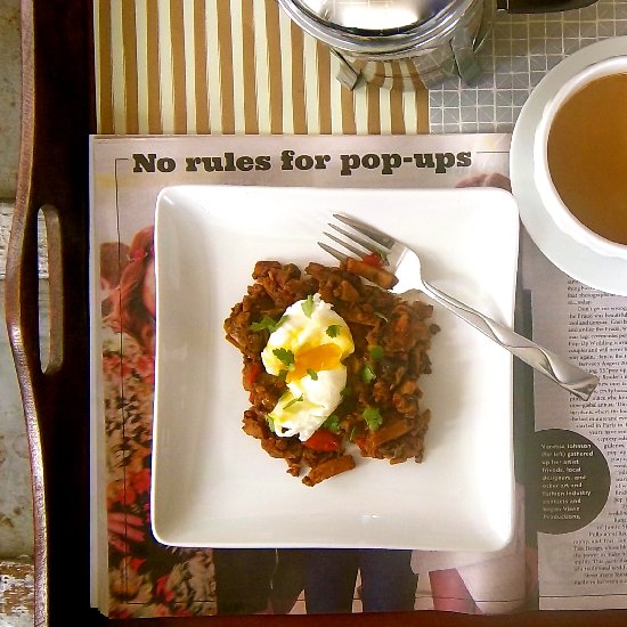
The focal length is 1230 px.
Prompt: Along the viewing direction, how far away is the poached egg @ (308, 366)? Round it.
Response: 75 cm

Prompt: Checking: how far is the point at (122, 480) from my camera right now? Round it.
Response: 79 cm

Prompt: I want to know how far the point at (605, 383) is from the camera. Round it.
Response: 78 cm

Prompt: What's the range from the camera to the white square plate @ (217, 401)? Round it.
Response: 79 cm

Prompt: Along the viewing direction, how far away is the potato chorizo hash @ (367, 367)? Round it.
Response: 76 cm

